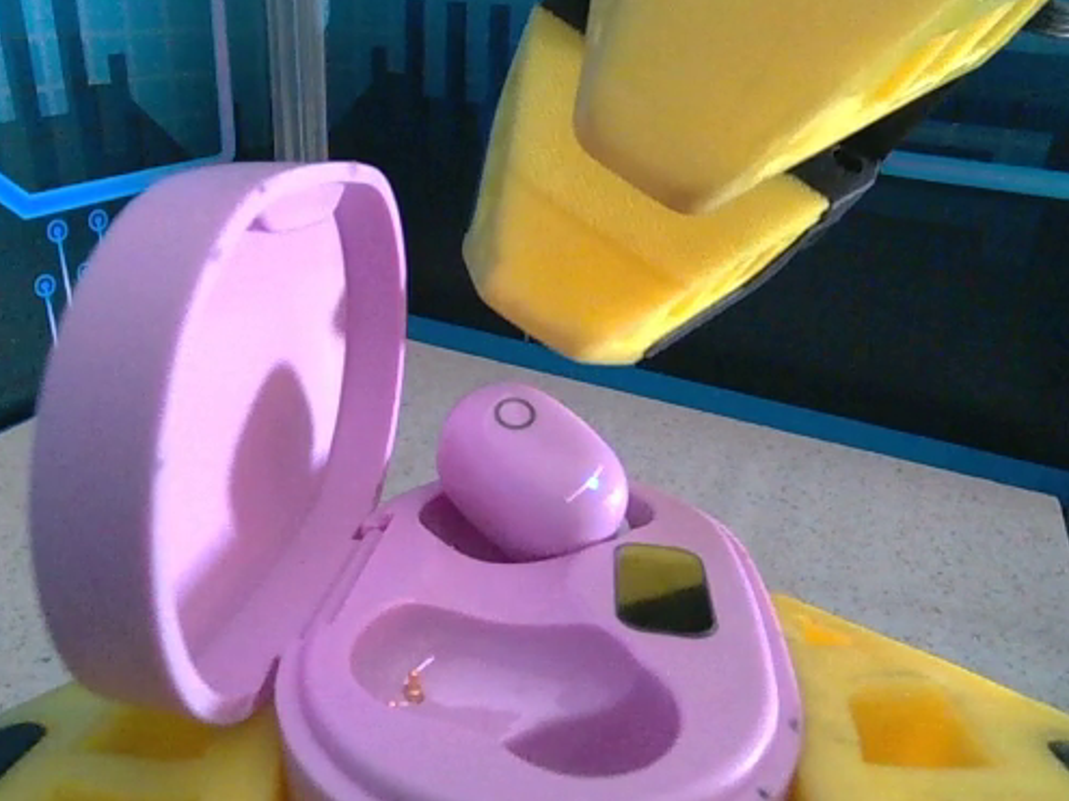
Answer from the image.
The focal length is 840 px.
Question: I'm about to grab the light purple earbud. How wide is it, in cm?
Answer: Around 2.0 centimetres.

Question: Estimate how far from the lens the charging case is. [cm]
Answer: Around 6.5 centimetres.

